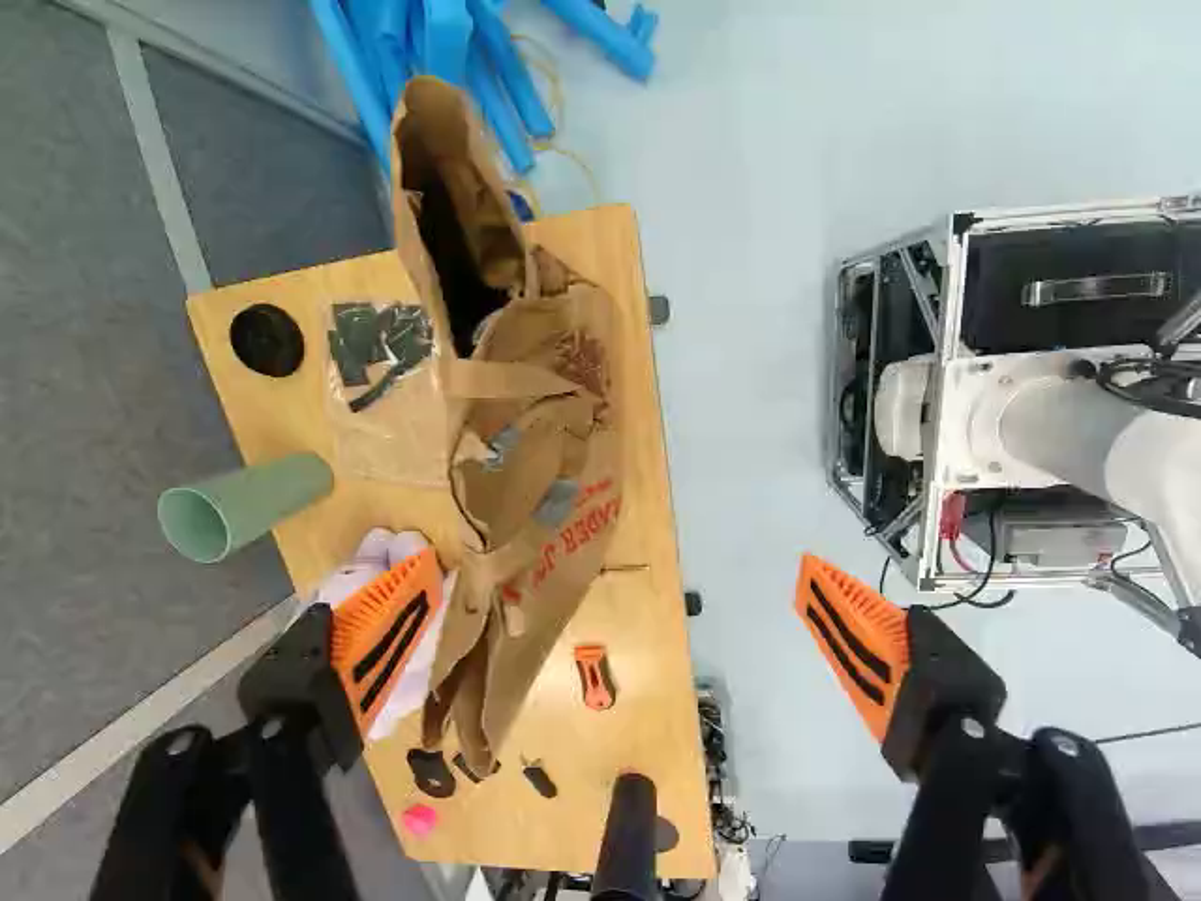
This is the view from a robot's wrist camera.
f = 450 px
### Tell me if the green cup @ (197,534) would slide into a 12 cm opening without touching the sides.
Yes

### Find the depth of the green cup @ (197,534).
50 cm

### Can you tell how far the bag @ (539,336) is from the camera?
43 cm

